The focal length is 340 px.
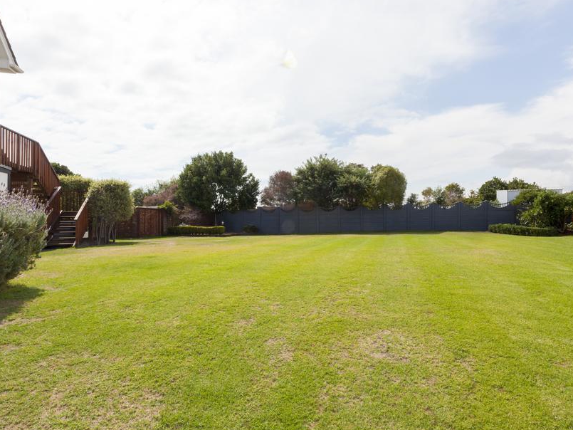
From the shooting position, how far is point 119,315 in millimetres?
4346

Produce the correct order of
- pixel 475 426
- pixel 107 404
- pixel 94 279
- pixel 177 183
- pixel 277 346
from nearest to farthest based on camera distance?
pixel 475 426
pixel 107 404
pixel 277 346
pixel 94 279
pixel 177 183

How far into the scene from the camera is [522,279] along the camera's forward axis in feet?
18.4

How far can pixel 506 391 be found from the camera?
249cm

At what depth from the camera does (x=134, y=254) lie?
9802 mm

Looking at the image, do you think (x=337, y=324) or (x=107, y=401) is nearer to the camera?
(x=107, y=401)

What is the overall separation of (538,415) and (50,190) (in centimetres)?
1657

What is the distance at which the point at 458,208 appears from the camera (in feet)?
79.7

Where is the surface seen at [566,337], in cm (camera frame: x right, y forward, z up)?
(288, 329, -126)

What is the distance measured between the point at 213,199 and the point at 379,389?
88.3ft

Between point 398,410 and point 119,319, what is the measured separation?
10.8 feet

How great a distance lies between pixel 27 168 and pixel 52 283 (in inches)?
365

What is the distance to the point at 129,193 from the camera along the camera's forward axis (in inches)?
610

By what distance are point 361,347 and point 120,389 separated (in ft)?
6.90

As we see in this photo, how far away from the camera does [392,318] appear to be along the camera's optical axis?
396 centimetres

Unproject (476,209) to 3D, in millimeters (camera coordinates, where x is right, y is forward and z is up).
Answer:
(13949, 24014, 395)

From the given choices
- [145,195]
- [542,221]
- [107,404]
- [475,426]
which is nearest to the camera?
[475,426]

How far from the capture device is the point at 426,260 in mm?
7808

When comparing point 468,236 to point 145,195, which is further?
point 145,195

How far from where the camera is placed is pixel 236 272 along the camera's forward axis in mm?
6665

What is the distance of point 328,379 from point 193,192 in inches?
1051

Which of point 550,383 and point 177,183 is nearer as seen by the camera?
point 550,383

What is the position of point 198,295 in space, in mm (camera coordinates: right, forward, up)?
(-1236, 5037, -1156)
